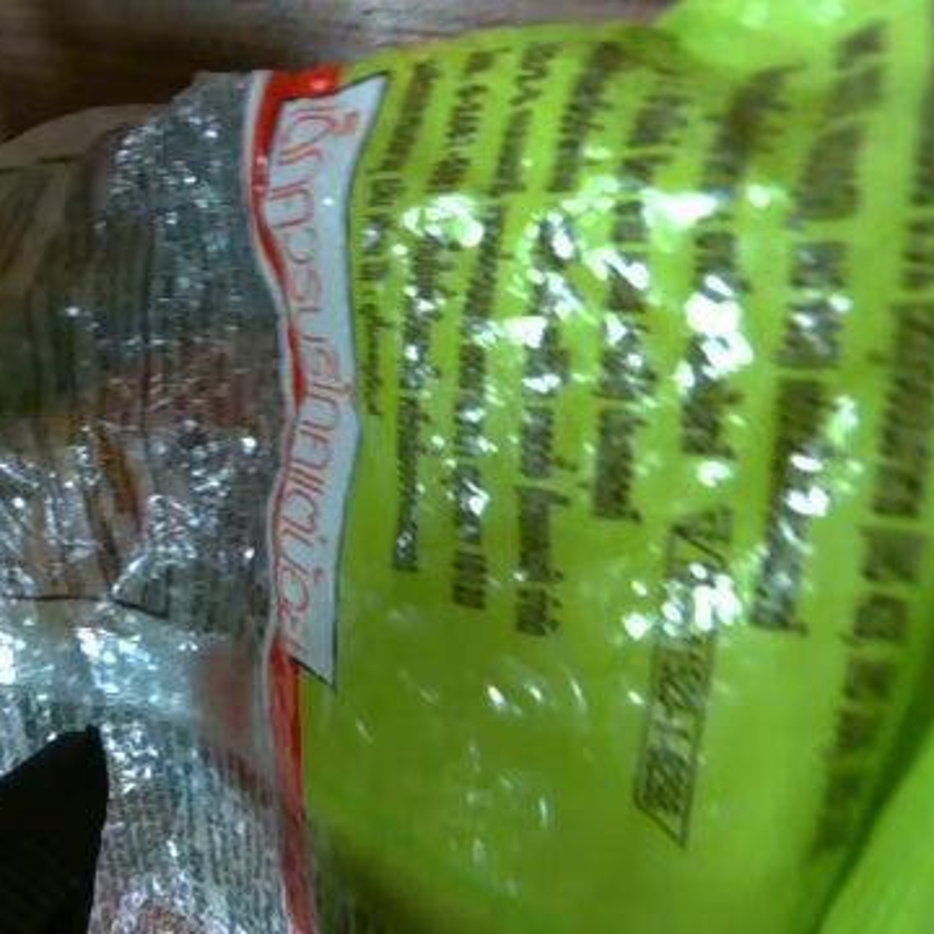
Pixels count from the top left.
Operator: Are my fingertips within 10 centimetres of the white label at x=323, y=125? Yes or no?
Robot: yes
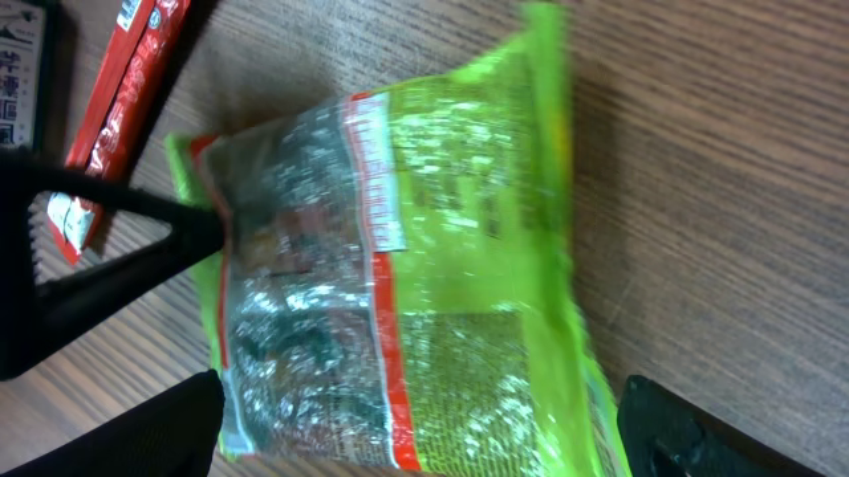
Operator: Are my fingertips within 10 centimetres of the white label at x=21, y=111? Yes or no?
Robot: no
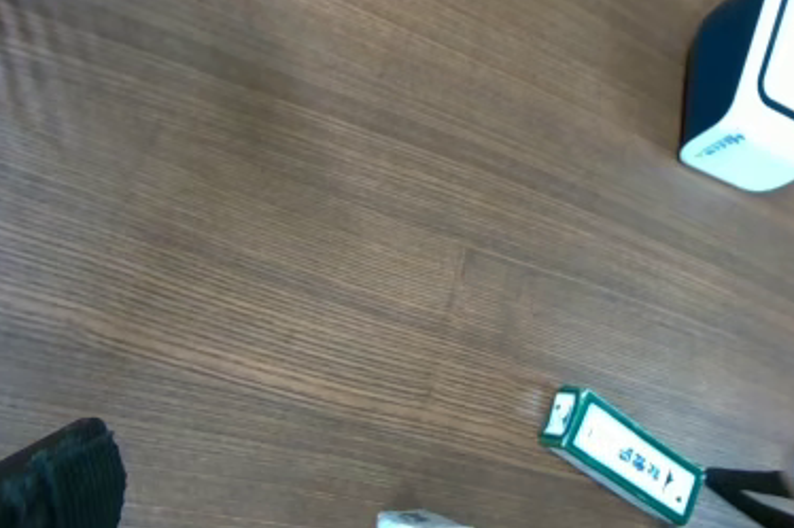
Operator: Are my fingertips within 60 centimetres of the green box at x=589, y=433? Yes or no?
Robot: yes
